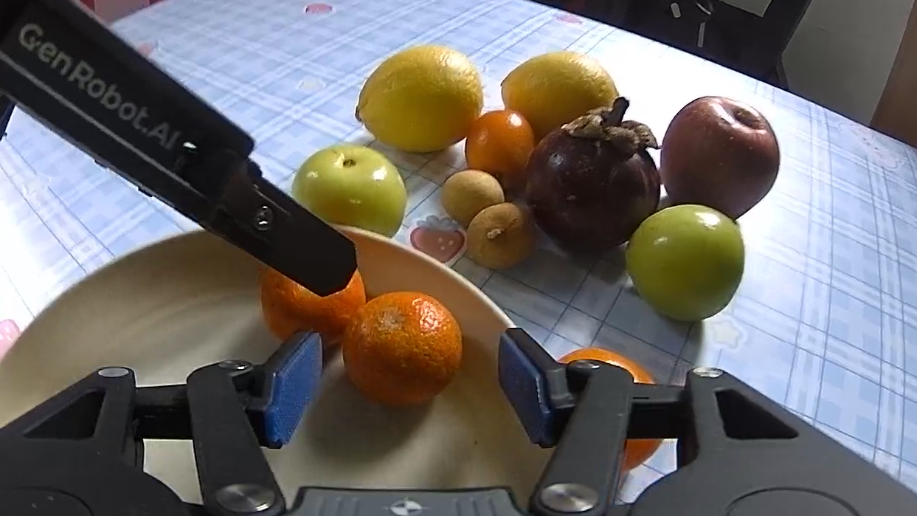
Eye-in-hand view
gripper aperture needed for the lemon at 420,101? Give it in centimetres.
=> About 5.9 centimetres
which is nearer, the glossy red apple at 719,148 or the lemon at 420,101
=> The glossy red apple
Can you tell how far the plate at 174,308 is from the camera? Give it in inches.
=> About 7.9 inches
